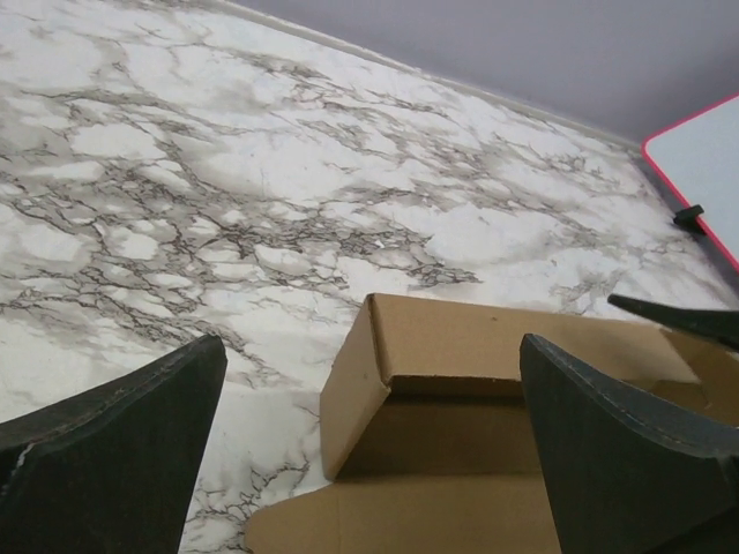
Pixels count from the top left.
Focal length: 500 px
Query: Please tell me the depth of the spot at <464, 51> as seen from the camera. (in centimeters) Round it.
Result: 64 centimeters.
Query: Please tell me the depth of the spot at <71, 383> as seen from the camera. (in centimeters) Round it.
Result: 25 centimeters.
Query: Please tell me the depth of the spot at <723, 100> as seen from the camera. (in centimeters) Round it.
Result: 67 centimeters.
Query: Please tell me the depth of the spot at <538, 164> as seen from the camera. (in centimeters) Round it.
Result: 59 centimeters.
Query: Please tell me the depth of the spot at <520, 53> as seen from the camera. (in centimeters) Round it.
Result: 65 centimeters.
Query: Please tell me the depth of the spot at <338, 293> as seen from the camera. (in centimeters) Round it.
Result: 35 centimeters.
